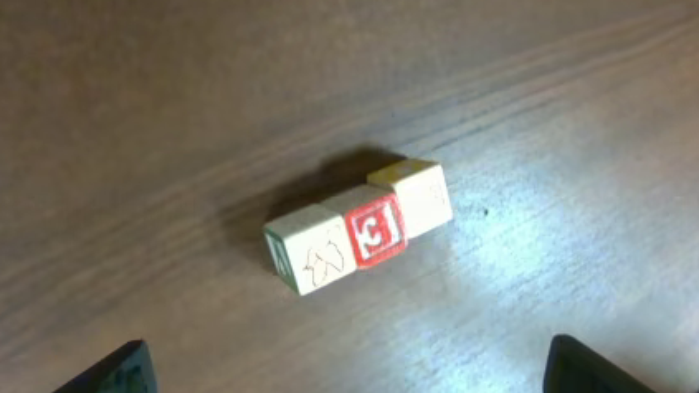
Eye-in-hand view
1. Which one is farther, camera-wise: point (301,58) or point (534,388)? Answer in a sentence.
The farther one is point (534,388).
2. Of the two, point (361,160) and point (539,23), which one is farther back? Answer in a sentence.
The farther one is point (539,23).
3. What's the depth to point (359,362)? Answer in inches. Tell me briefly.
Close to 11.9 in.
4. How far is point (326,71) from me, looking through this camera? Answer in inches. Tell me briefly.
Somewhere near 10.5 in.
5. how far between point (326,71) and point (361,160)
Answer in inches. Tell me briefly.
Looks like 2.0 in.
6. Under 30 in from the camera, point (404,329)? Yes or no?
Yes
